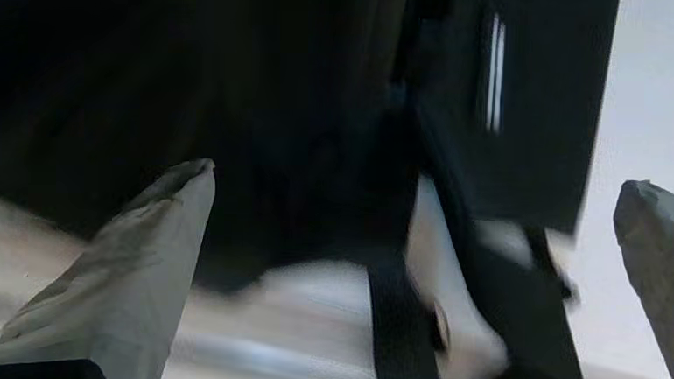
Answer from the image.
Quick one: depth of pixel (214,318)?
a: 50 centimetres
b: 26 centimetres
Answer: b
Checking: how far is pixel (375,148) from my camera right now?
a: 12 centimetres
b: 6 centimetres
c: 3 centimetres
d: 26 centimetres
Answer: d
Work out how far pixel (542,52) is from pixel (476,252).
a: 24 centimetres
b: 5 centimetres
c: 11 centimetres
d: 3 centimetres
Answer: c
